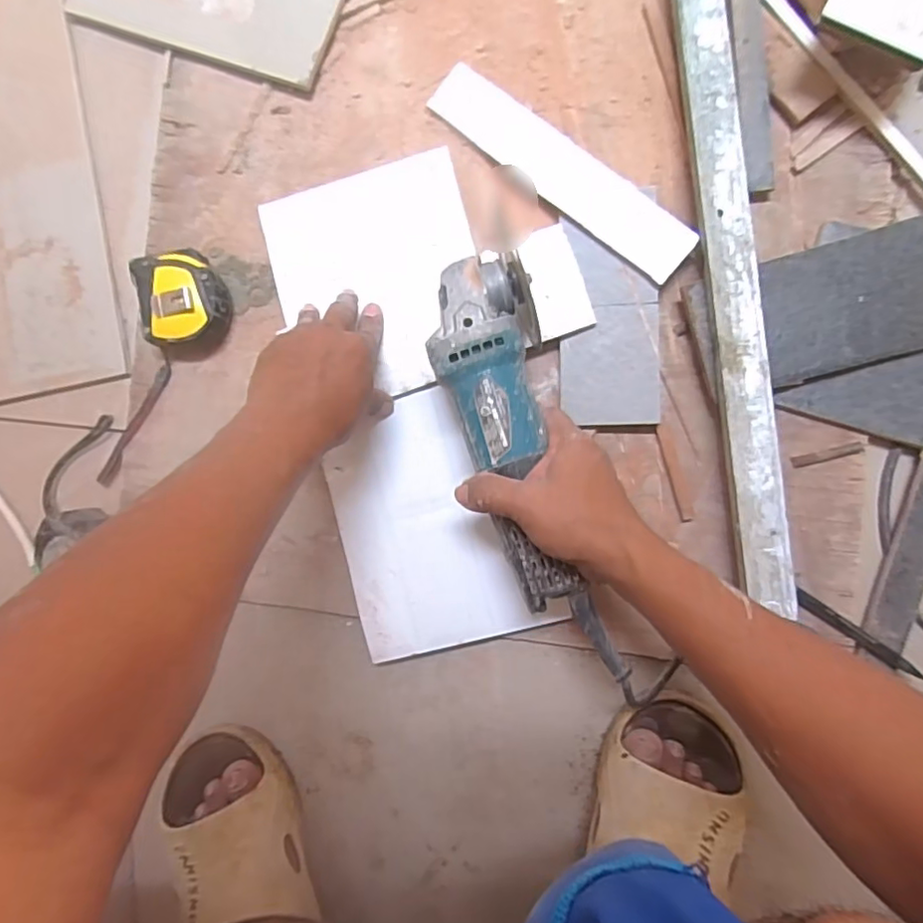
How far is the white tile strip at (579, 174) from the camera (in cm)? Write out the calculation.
Edge pixels: (441, 82), (682, 263)
Actual size ≈ 23.8 cm
Apparent size = √((682 - 441)² + (263 - 82)²) = 301 px
Focal length ≈ 600 px
Depth = focal length · actual size / apparent size = 600 · 23.8 / 301 = 47.4 cm
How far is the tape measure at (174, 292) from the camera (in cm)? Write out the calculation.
Edge pixels: (137, 297), (231, 297)
Actual size ≈ 8.0 cm
Apparent size = 231 - 137 = 94 px
Depth = focal length · actual size / apparent size = 600 · 8.0 / 94 = 51.1 cm
